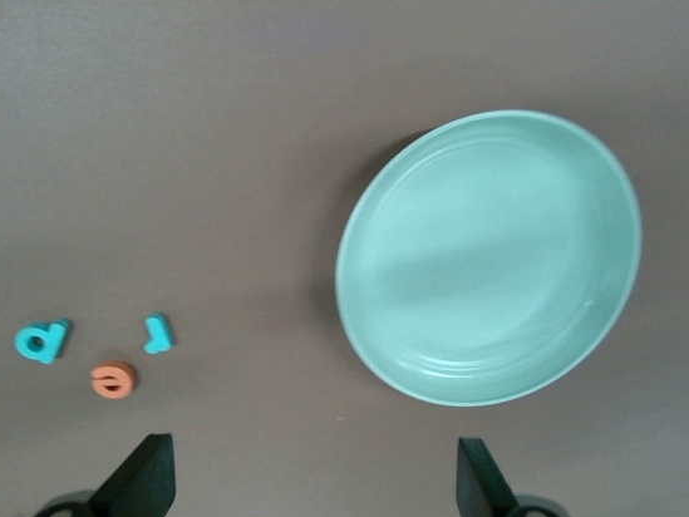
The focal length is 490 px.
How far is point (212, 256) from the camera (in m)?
0.31
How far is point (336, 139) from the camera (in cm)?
29.3
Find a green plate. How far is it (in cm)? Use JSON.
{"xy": [492, 241], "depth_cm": 32.3}
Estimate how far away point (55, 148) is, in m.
0.28
